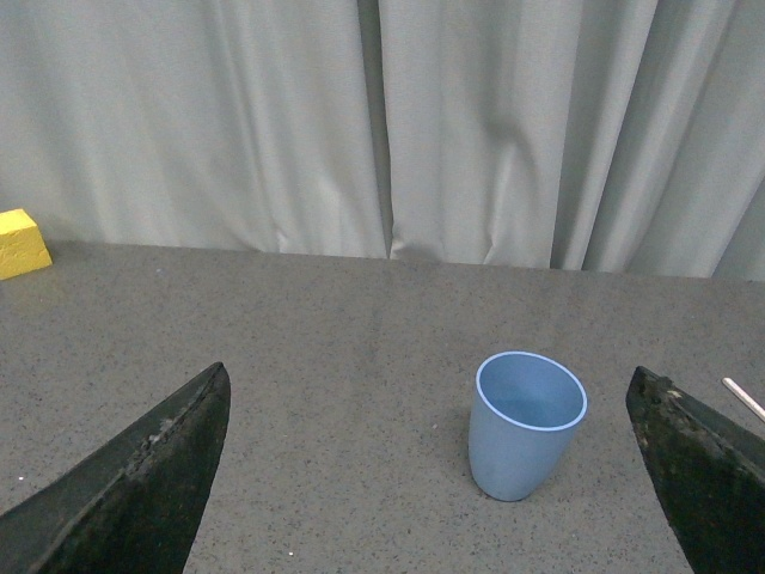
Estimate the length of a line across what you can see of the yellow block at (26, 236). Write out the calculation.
Physical size ≈ 8.0 cm
Opposite edges: (26, 212), (26, 273)
Size in the image = 273 − 212 = 61 px
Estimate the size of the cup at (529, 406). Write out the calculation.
Physical size ≈ 11.6 cm
Opposite edges: (517, 501), (536, 355)
Size in the image = √((536 − 517)² + (501 − 355)²) = 147 px
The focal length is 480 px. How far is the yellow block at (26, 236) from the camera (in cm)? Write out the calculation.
Depth = focal length × physical size / size in the image = 480 × 8.0 / 61 = 63.0 cm
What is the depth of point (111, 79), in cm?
55.8
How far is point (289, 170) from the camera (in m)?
0.619
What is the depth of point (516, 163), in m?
0.614
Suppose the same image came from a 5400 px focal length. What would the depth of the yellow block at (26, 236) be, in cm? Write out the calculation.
Depth = focal length × physical size / size in the image = 5400 × 8.0 / 61 = 708.2 cm
